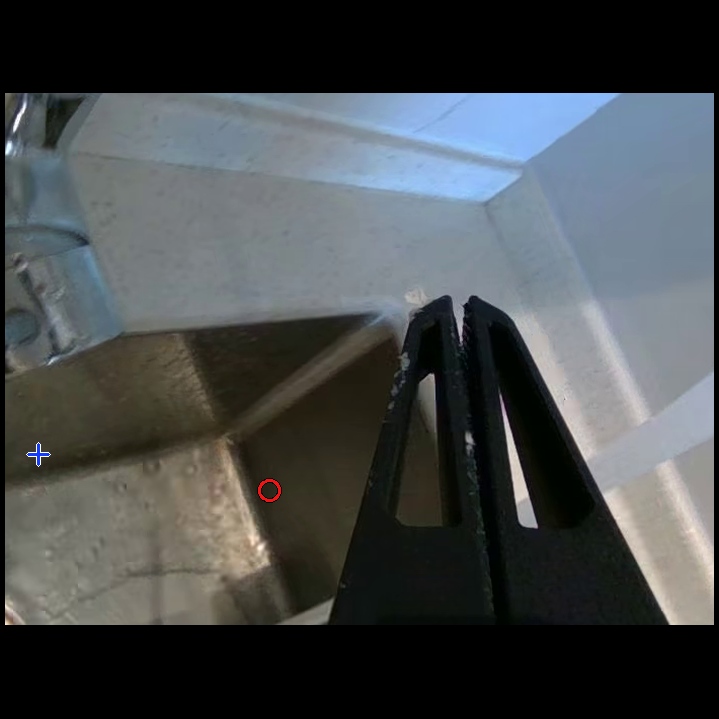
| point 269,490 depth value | 529 mm. |
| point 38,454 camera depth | 421 mm. |
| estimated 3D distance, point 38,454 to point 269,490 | 173 mm. |
